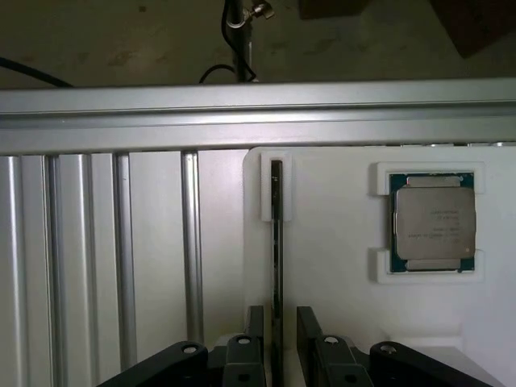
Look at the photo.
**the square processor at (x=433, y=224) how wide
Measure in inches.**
Around 1.7 inches across.

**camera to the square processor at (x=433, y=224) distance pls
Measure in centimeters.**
16.4 centimeters from the camera.

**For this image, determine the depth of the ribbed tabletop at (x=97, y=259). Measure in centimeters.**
Roughly 18.4 centimeters from the viewpoint.

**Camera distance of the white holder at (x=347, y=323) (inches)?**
Approximately 6.9 inches.

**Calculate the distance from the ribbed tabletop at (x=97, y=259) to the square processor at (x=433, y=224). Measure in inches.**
Roughly 7.4 inches.

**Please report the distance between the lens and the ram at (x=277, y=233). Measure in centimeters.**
Close to 16.1 centimeters.

